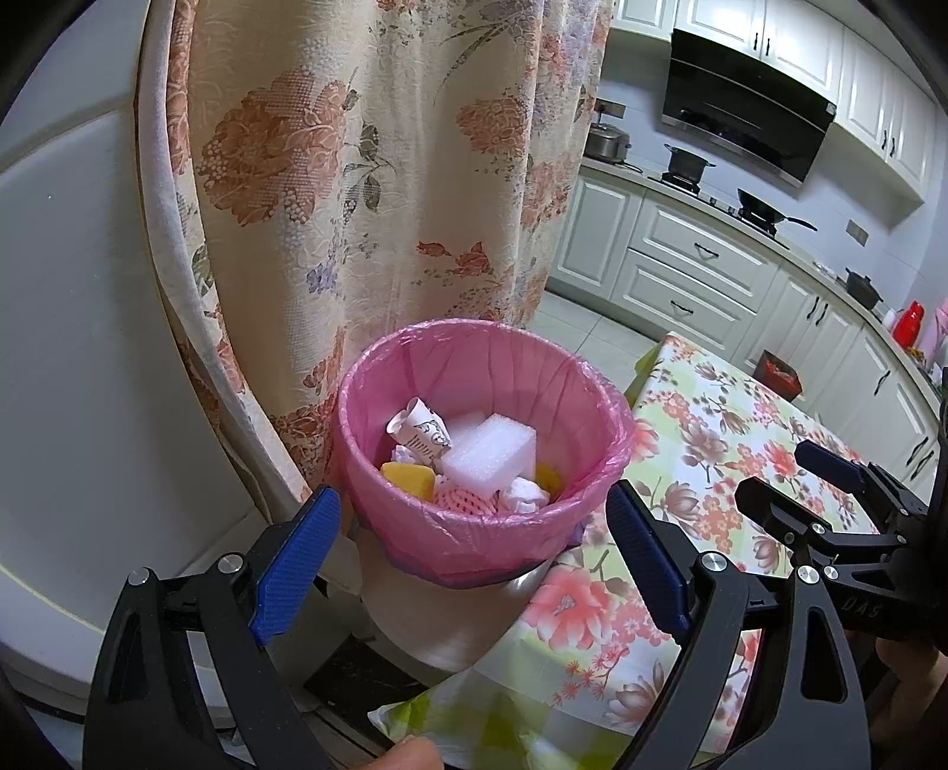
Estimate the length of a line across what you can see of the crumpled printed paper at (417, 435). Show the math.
Physical span ≈ 4.9 cm
Edge pixels: (406, 447), (438, 415)
Span in pixels = √((438 − 406)² + (447 − 415)²) = 45 px
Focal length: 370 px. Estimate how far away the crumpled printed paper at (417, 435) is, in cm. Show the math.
Depth = focal length × physical span / span in pixels = 370 × 4.9 / 45 = 40.3 cm
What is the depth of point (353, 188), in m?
0.24
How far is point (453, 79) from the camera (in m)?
0.24
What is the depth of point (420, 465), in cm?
38.0
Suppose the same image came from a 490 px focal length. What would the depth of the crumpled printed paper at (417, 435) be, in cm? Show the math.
Depth = focal length × physical span / span in pixels = 490 × 4.9 / 45 = 53.4 cm
